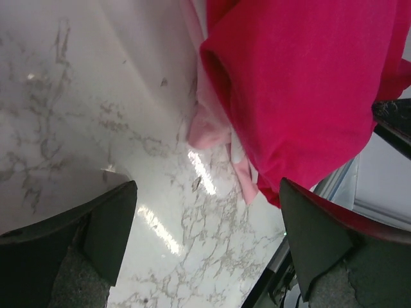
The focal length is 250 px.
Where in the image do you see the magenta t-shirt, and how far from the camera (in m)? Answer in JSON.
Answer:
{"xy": [302, 84], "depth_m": 0.155}

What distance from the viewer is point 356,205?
72.5 cm

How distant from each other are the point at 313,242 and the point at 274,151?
3.39 inches

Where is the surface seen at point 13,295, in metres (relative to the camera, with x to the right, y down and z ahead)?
(-0.047, 0.034, 0.060)

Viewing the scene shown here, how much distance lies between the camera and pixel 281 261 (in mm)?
393

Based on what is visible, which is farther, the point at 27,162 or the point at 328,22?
the point at 328,22

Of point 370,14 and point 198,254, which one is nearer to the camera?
point 370,14

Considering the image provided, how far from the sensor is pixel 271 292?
38.5 cm

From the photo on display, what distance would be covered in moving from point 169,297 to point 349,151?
0.680 feet

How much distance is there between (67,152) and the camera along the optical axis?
121mm

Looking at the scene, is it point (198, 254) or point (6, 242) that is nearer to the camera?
point (6, 242)

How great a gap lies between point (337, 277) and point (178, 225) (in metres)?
0.13

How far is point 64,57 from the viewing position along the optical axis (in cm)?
10.9

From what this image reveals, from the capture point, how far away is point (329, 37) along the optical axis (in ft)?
0.50

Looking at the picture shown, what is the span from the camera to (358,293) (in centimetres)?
7.1

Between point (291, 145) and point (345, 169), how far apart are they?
0.42 metres

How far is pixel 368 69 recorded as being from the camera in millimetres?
196

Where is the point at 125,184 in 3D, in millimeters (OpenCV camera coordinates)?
(-45, 16, 136)
